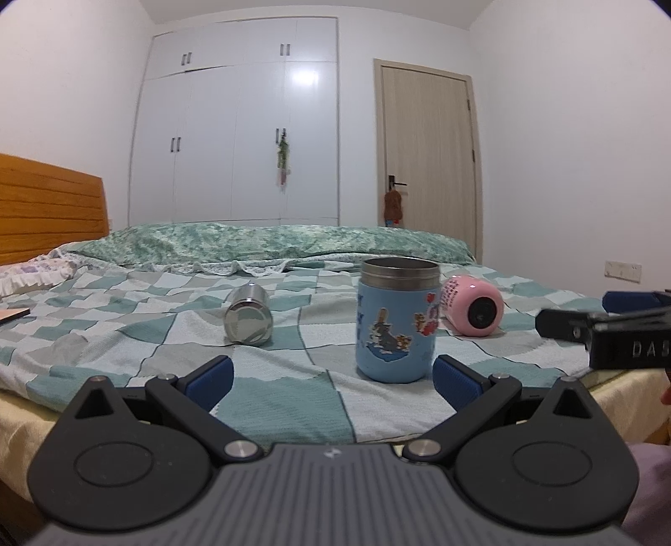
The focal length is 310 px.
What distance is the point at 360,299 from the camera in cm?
29.7

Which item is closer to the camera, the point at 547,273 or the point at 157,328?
the point at 157,328

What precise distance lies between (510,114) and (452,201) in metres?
0.893

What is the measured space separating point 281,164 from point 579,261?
2118mm

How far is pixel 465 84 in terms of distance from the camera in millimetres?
2261

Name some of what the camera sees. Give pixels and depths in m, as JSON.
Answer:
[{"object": "pink cup", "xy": [476, 305], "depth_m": 0.397}, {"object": "blue cup", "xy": [395, 326], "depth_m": 0.271}, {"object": "steel cup", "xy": [248, 321], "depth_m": 0.382}, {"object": "bed", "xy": [126, 336], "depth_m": 0.342}]

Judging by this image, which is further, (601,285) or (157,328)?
(601,285)

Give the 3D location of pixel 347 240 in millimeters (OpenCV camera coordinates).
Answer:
(48, -147, 1168)

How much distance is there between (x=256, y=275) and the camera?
0.984 metres

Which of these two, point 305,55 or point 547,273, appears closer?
point 547,273

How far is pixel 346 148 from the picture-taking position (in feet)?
7.399

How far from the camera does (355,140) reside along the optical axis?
225.4cm

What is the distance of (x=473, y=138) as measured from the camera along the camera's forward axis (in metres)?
2.339

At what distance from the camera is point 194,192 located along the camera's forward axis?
2186mm

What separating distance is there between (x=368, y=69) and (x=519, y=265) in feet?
6.472

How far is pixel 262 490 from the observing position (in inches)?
1.85

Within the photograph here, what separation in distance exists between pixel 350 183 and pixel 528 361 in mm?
2178

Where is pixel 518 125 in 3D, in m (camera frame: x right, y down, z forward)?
(1.358, -1.147, 1.830)
